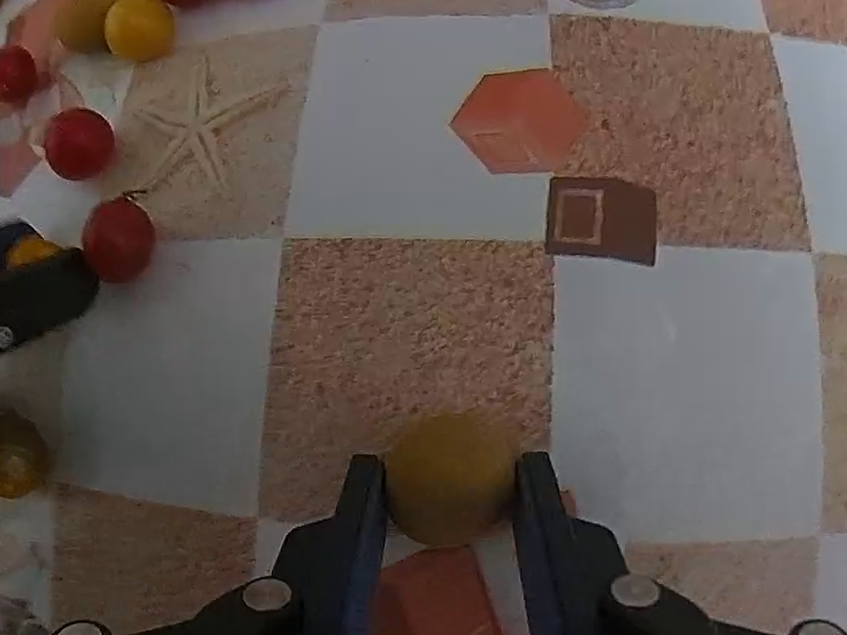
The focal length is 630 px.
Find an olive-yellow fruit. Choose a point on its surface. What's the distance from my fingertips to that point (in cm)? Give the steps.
Where the fingertips would meet: pixel (450, 489), depth ≈ 12.9 cm
Olive-yellow fruit: pixel (447, 477), depth ≈ 10.7 cm
Ahead = object depth - fingertip depth = 10.7 - 12.9 = -2.2 cm
Right of the fingertips ≈ -0.1 cm
Down from the fingertips ≈ -0.9 cm
Total distance = √(ahead² + right² + down²) = √((-2.2)² + (-0.1)² + (-0.9)²) = 2.4 cm
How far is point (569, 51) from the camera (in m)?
0.15
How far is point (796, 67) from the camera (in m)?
0.14
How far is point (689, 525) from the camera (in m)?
0.12
